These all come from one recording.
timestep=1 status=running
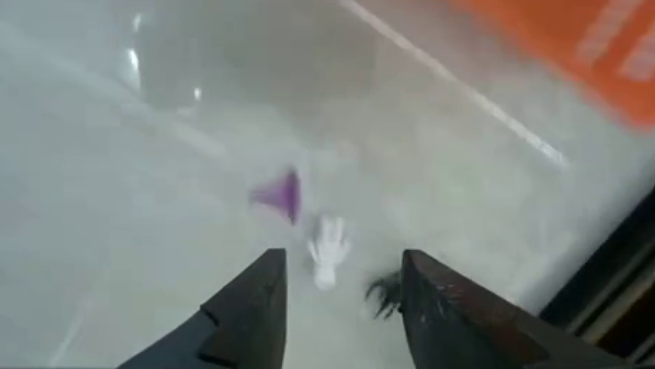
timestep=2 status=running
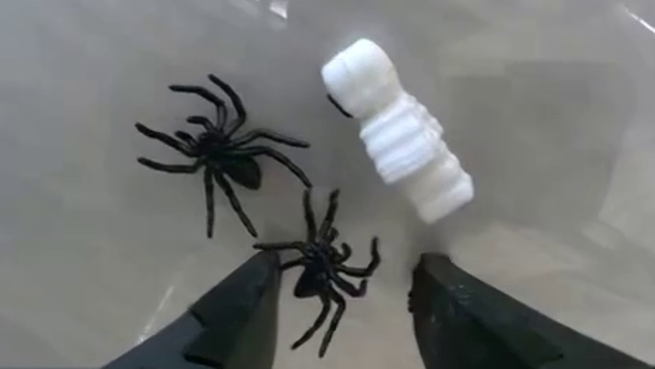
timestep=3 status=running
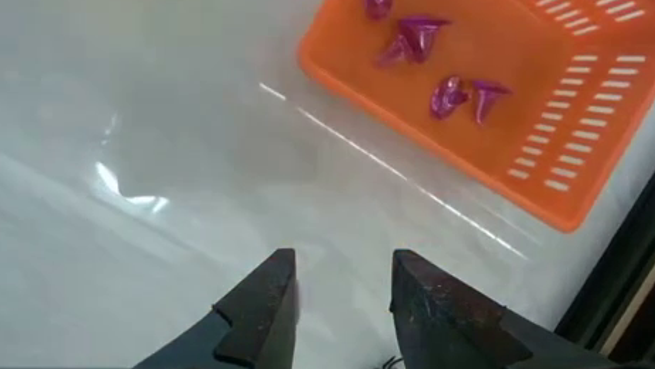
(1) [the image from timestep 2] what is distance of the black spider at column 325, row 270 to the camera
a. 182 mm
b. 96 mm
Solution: b
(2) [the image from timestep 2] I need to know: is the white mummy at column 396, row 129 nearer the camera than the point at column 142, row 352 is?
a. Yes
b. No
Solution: b
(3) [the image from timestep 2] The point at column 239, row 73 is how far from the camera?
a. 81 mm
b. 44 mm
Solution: a
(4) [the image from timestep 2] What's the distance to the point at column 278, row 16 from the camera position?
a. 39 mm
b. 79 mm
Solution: b
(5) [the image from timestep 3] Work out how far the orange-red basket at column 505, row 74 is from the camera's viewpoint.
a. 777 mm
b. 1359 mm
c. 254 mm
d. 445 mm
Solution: c
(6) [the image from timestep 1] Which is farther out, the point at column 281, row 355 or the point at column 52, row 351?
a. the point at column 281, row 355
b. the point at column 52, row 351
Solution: b
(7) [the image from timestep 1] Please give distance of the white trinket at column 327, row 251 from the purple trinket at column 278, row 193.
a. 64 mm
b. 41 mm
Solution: b
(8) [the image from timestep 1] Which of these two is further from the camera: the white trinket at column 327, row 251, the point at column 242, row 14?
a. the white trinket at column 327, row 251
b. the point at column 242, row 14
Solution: a
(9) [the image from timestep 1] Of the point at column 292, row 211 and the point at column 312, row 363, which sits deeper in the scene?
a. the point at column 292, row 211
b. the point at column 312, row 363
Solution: b
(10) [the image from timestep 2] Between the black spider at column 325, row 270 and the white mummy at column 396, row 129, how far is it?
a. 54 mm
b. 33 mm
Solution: b
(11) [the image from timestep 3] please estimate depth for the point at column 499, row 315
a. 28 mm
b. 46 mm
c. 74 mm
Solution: c
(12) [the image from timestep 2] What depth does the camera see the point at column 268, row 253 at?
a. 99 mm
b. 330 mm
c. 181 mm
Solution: a
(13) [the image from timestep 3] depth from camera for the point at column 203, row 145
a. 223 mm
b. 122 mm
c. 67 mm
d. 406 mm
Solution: a
